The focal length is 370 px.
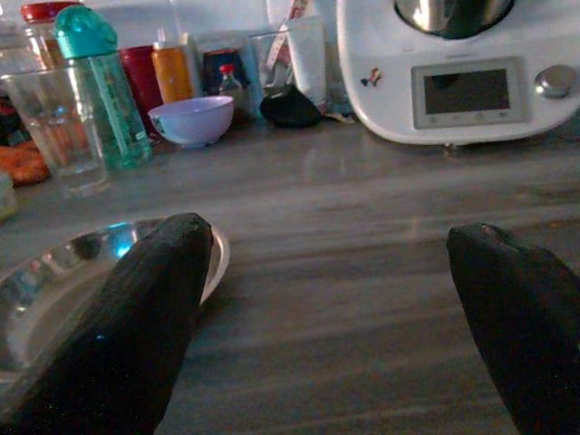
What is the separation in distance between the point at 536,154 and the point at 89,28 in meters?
0.529

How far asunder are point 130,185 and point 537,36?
19.47 inches

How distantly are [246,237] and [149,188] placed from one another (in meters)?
0.196

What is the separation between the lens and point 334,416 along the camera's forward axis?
15.0 cm

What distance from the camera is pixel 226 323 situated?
0.681 ft

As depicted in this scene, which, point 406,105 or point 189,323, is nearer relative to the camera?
point 189,323

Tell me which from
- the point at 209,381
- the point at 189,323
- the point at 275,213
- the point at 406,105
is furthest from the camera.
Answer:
the point at 406,105

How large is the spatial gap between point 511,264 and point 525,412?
2.9 centimetres

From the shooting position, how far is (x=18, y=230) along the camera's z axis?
370 millimetres

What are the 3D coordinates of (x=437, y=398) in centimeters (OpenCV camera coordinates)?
(6.1, 7.6, 15.1)

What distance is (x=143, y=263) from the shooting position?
2.76 inches

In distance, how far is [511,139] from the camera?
388 millimetres

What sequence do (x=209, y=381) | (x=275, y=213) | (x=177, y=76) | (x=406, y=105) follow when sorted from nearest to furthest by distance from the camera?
1. (x=209, y=381)
2. (x=275, y=213)
3. (x=406, y=105)
4. (x=177, y=76)

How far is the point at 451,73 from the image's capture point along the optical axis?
1.344 feet

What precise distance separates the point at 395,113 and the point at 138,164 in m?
0.354

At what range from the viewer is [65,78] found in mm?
414

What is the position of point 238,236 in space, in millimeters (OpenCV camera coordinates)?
(-42, 18, 299)

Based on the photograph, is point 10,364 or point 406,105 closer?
point 10,364

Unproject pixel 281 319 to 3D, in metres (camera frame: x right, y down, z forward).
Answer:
(-0.005, 0.059, 0.205)

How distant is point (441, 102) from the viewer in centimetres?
40.4

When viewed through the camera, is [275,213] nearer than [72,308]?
No

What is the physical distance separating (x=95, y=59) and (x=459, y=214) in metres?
0.456

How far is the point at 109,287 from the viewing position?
65 millimetres
